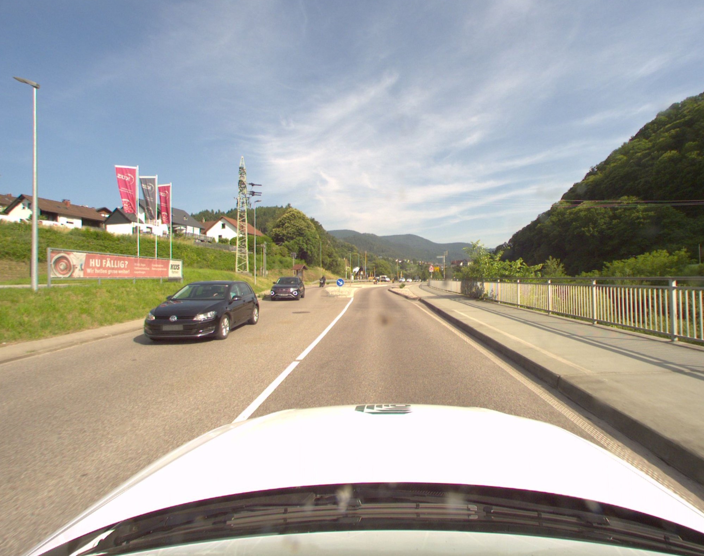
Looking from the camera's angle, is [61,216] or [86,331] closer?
[86,331]

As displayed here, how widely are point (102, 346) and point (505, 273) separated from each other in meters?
16.7

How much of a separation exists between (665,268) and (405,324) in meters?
56.3

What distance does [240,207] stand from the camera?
39.8 metres

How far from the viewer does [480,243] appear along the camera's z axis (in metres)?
18.8

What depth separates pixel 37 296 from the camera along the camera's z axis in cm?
1044

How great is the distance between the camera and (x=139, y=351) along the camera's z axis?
24.7 feet

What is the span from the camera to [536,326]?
8366mm

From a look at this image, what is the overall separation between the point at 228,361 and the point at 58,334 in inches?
233

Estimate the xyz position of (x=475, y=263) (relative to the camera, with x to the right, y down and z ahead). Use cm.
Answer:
(724, -86, 1921)

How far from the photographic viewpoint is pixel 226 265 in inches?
2510

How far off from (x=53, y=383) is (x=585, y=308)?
36.4 ft

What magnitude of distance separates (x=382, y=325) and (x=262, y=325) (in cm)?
384

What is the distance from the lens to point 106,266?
13.9 metres

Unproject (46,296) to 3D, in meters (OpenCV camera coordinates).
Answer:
(-8.70, 0.52, 10.58)

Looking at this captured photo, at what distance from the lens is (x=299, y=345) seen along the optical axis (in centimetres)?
771

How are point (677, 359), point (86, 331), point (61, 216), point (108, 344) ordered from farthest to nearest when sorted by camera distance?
point (61, 216), point (86, 331), point (108, 344), point (677, 359)

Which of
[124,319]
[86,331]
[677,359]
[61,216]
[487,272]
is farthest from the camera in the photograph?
[61,216]

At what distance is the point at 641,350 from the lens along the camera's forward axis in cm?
530

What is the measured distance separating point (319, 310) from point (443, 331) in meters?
7.45

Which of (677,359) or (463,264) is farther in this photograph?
(463,264)

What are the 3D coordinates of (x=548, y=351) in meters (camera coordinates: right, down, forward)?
(3.39, 1.24, 5.60)

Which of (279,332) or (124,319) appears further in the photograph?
(124,319)
